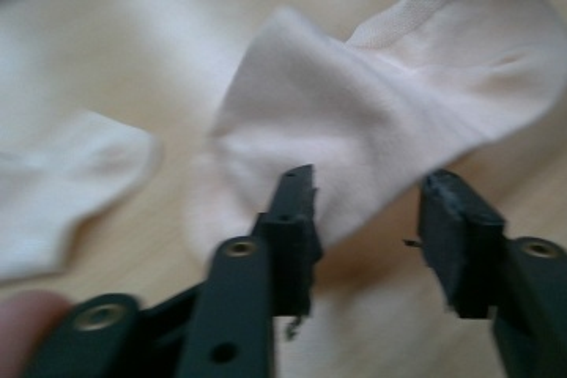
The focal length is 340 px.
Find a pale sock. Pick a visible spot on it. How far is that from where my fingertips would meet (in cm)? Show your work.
Where the fingertips would meet: pixel (364, 195), depth: about 11.2 cm
Pale sock: pixel (372, 106), depth: about 11.9 cm
Forward = object depth - fingertip depth = 11.9 - 11.2 = 0.7 cm
Right of the fingertips: about 0.3 cm
Down from the fingertips: about -3.1 cm
Straight-line distance = sqrt(forward^2 + right^2 + down^2) = sqrt(0.7^2 + 0.3^2 + (-3.1)^2) = 3.2 cm
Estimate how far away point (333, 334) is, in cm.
12.1
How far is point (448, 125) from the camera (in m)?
0.110
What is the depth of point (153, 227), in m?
0.160
